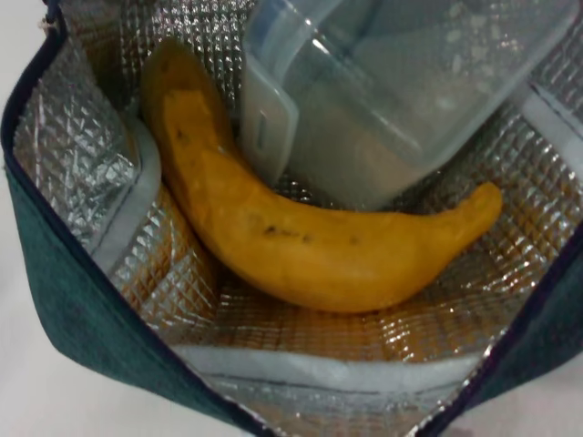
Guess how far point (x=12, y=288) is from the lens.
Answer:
Estimated at 28.8 centimetres.
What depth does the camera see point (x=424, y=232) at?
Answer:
Looks like 20.0 centimetres.
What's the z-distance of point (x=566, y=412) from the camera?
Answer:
23.2 centimetres from the camera.
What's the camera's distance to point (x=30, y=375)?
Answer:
It's 26.7 centimetres away.
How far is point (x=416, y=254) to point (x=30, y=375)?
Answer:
It's about 19.5 centimetres.
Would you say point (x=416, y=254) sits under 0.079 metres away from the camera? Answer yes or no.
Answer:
No
